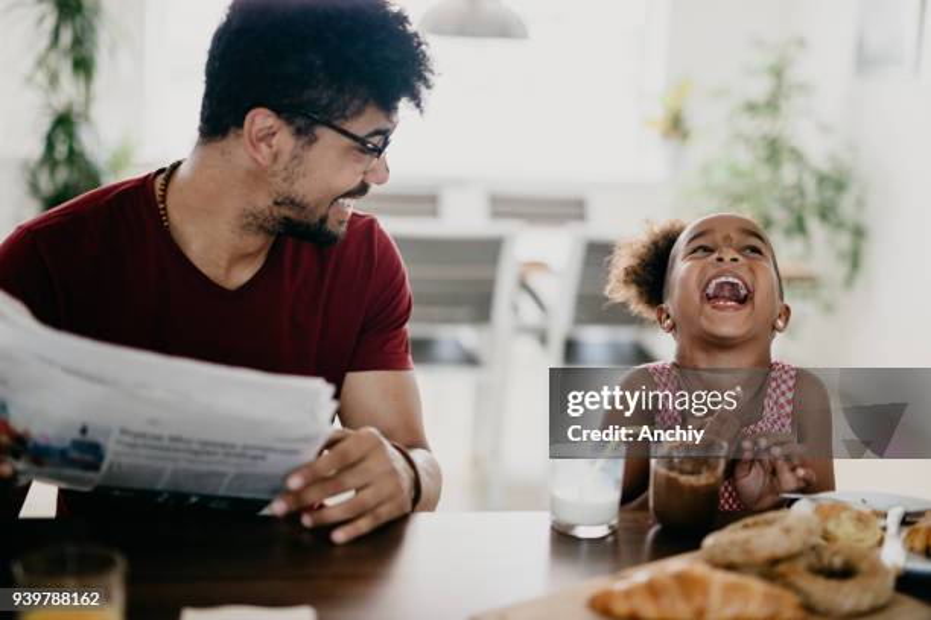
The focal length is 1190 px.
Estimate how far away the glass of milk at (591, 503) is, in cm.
131.2
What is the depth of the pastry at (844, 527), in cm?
120.4
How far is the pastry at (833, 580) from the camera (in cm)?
107.8
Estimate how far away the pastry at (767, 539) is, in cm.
110.7
